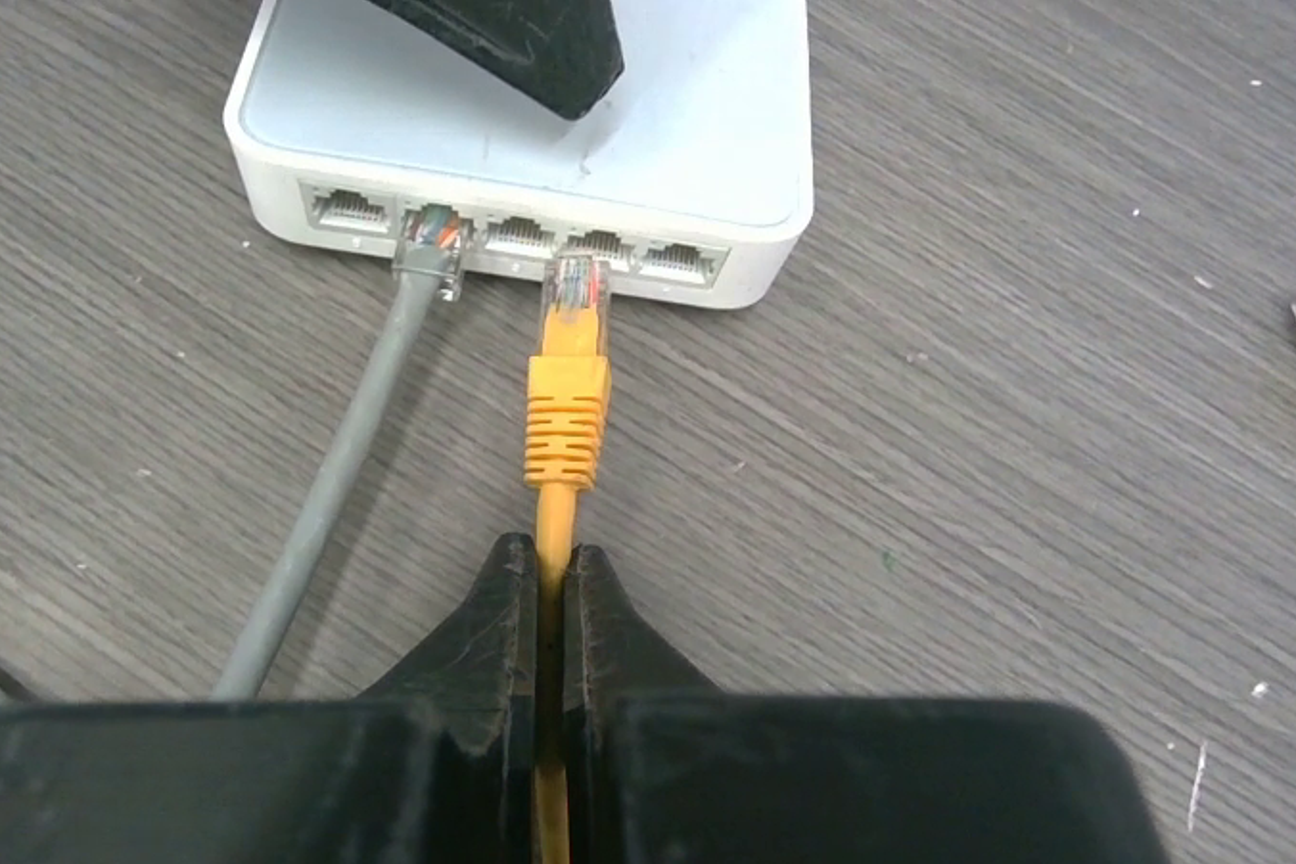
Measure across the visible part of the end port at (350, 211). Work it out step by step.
Real span ≈ 1.4 cm
Edge pixels: (315, 206), (389, 217)
Span in the image = sqrt((389 - 315)^2 + (217 - 206)^2) = 75 px
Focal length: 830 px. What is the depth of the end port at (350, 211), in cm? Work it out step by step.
Distance = focal length * real span / span in the image = 830 * 1.4 / 75 = 15.5 cm
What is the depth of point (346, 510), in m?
0.15
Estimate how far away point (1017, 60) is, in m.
0.20
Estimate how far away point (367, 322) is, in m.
0.16
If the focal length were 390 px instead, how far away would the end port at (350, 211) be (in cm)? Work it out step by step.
Distance = focal length * real span / span in the image = 390 * 1.4 / 75 = 7.3 cm
